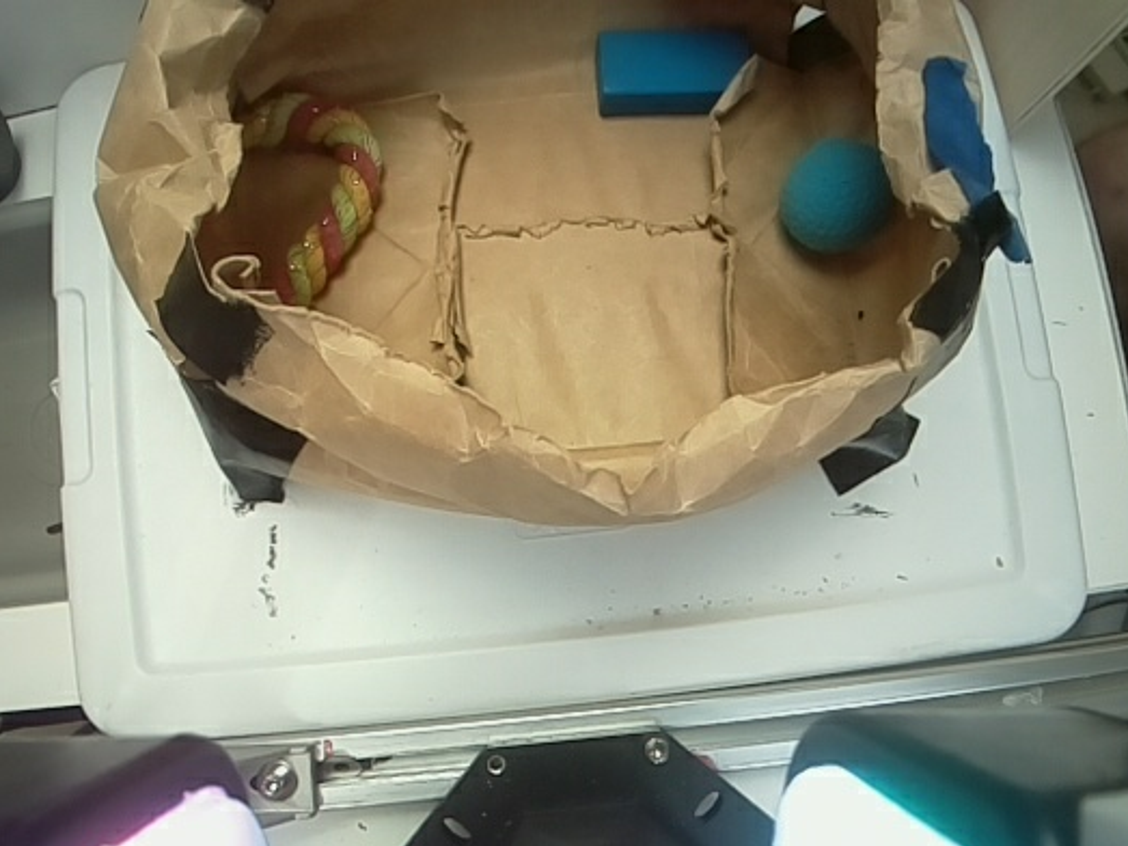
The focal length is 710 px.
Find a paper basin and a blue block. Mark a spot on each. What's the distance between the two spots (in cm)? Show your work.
Paper basin: pixel (488, 465), depth ≈ 16.2 cm
Blue block: pixel (671, 72), depth ≈ 27.9 cm
Offset across the image ≈ 18.5 cm
Depth offset = 27.9 - 16.2 = 11.7 cm
Distance = sqrt(offset across the image^2 + depth offset^2) = sqrt(18.5^2 + 11.7^2) = 21.9 cm
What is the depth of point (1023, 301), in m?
0.292
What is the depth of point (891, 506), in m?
0.286
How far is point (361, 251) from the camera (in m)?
0.285
